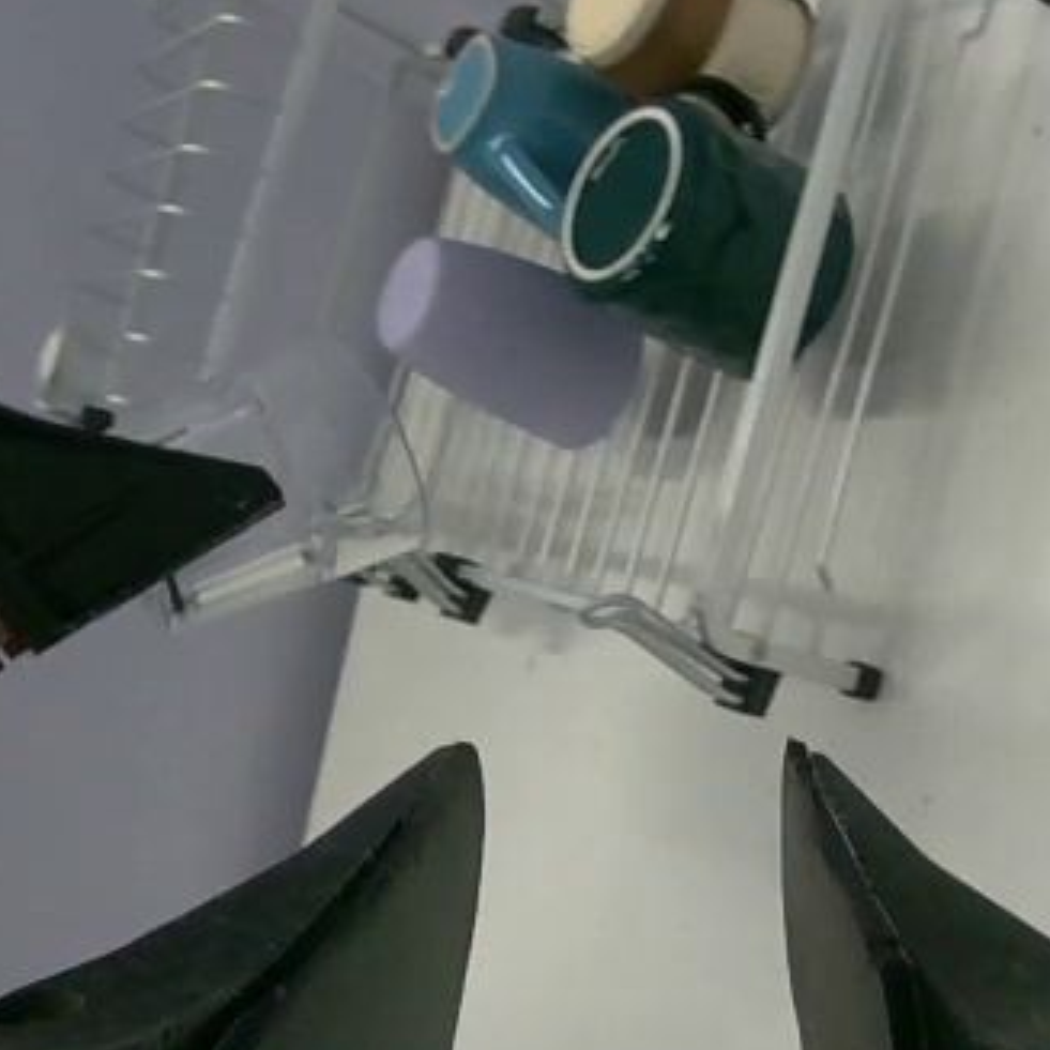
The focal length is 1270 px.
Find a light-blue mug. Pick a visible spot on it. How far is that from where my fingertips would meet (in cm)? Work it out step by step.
Where the fingertips would meet: at (625, 780), depth: about 14.9 cm
Light-blue mug: at (521, 113), depth: about 54.7 cm
Ahead = object depth - fingertip depth = 54.7 - 14.9 = 39.8 cm
Right of the fingertips: about -5.9 cm
Down from the fingertips: about -24.0 cm
Distance = sqrt(ahead^2 + right^2 + down^2) = sqrt(39.8^2 + (-5.9)^2 + (-24.0)^2) = 46.8 cm
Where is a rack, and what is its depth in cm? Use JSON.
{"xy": [733, 515], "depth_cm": 45.1}
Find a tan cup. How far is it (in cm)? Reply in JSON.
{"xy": [663, 11], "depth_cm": 50.5}
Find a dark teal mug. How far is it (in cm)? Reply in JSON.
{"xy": [679, 219], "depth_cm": 45.4}
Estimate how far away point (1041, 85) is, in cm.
50.6
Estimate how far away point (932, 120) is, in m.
0.55
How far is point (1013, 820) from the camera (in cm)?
44.4
